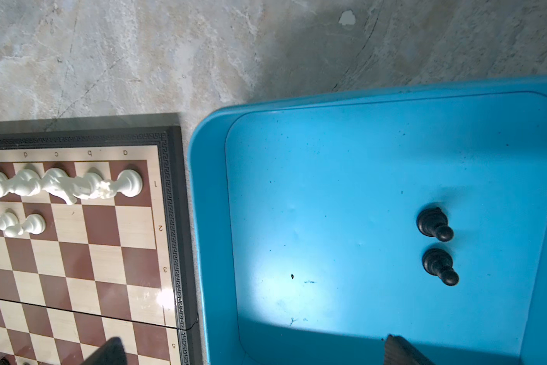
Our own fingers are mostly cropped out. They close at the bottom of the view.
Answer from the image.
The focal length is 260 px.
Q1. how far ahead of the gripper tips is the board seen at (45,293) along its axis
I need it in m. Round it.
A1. Around 0.12 m to go.

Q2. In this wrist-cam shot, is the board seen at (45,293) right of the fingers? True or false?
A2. False

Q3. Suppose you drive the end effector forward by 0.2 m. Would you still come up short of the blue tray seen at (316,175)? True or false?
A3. False

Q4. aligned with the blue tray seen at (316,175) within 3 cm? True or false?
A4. False

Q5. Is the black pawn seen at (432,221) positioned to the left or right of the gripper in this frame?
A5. That's right.

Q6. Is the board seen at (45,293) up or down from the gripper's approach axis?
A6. You'd move down.

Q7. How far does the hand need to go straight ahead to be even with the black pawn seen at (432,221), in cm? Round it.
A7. 6 cm or so.

